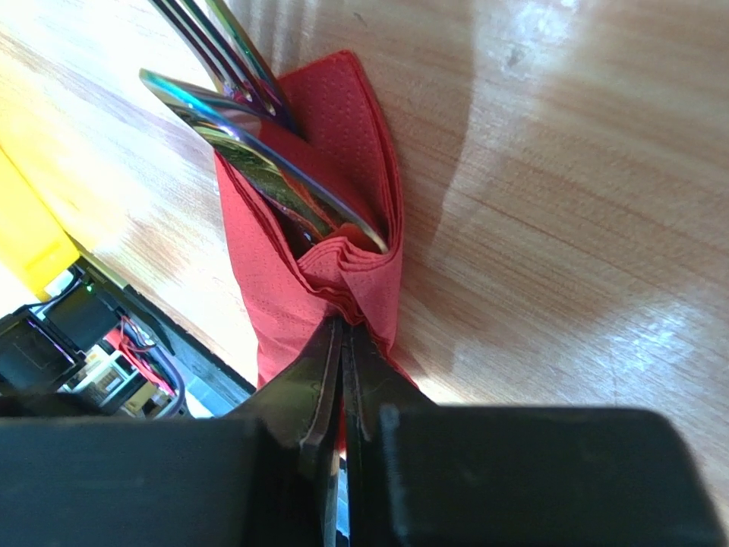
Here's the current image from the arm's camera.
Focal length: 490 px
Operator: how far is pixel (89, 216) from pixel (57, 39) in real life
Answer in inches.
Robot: 8.2 inches
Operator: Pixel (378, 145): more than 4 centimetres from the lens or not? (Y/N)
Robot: Y
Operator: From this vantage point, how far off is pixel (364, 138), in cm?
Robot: 8.5 centimetres
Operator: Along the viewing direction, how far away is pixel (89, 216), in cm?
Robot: 33.1 centimetres
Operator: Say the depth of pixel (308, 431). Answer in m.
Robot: 0.067 metres
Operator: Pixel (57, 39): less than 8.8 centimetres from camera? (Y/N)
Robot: N
